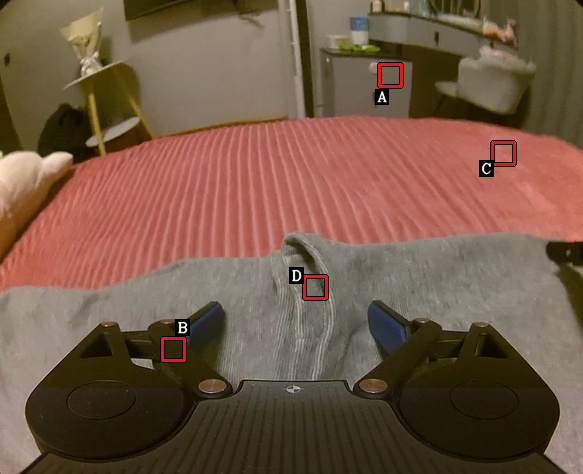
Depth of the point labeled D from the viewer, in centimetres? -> It's about 15.4 cm away.
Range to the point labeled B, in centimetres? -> Roughly 7.7 cm.
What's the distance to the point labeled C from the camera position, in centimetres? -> Roughly 31.7 cm from the viewpoint.
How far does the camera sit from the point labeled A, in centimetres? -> It's 104.1 cm away.
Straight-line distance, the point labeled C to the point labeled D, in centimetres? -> I get 39.9 cm.
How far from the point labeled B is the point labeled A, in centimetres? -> Straight line: 136.6 cm.
